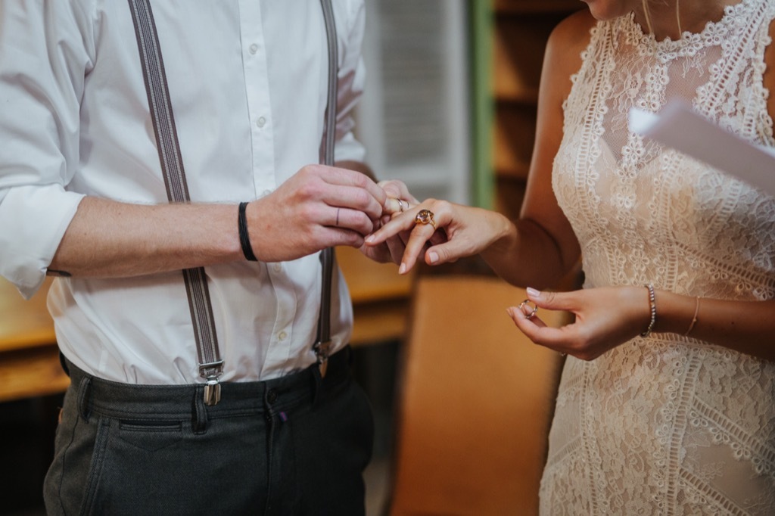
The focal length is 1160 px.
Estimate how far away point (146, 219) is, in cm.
117.8
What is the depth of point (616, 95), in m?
1.29
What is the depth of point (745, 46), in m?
1.20
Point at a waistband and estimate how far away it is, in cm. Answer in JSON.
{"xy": [193, 394], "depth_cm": 124.6}
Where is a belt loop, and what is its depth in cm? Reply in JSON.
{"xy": [199, 411], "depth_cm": 124.1}
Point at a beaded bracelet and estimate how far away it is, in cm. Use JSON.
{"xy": [652, 310], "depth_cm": 118.9}
